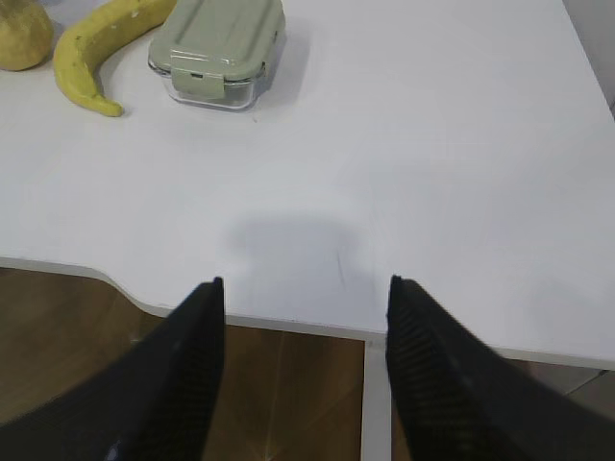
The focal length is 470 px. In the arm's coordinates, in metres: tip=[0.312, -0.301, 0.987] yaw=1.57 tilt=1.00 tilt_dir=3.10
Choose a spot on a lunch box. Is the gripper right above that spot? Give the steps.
Lunch box: pixel (222, 48)
Spot straight below the gripper: (276, 438)
Error right in the image ≈ -0.057 m
Error up in the image ≈ 0.316 m
Image right, in the arm's axes = (cos(yaw), sin(yaw)) = (cos(1.57), sin(1.57)) = (0.001, 1.000)
Image up, in the arm's axes = (-sin(yaw), cos(yaw)) = (-1.000, 0.001)
Move = error right × image right + error up × image up = -0.057 × (0.001, 1.000) + 0.316 × (-1.000, 0.001) = (-0.316, -0.057) m
Target = tip + move = (0.312, -0.301) + (-0.316, -0.057) = (-0.004, -0.358) m
Distance to move = √((-0.316)² + (-0.057)²) = 0.321 m
Lined up (within 0.02 m)? 0.321 ≥ 0.02, so no
